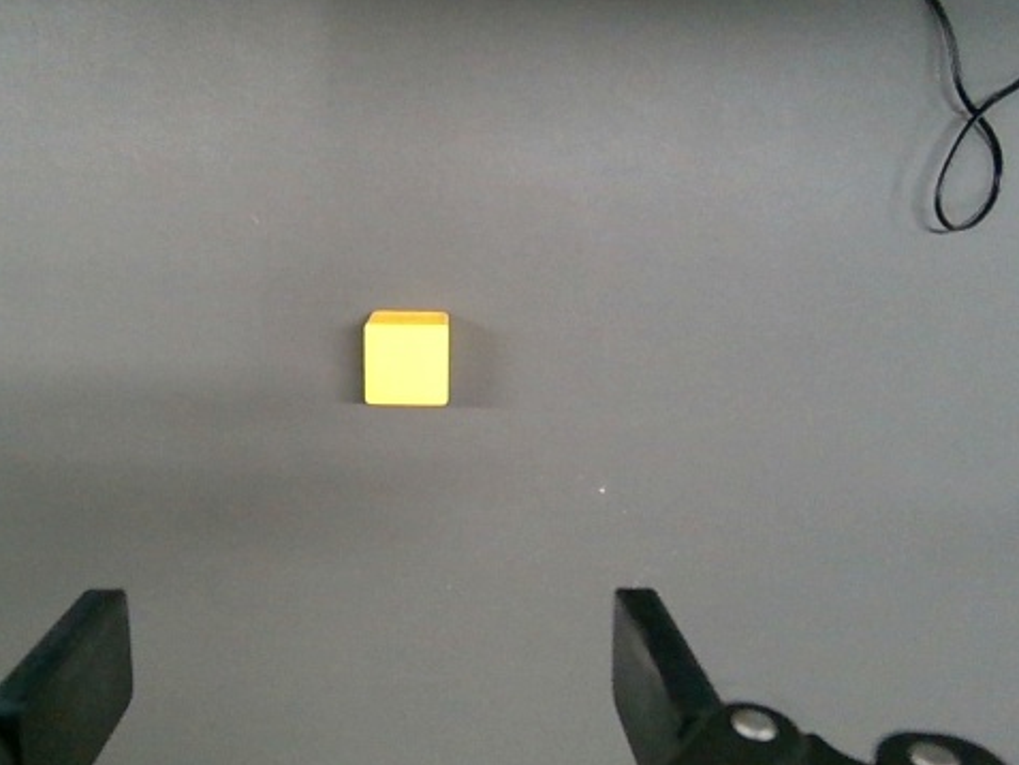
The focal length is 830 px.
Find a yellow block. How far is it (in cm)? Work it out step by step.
Position in the image: (406, 342)
Opposite edges: (364, 357), (447, 357)
Apparent size = 447 - 364 = 83 px
Real size ≈ 5.0 cm
Distance from the camera = focal length · real size / apparent size = 830 · 5.0 / 83 = 50.0 cm
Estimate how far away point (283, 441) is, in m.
0.563
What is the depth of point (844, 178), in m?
0.526
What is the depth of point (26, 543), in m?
0.580
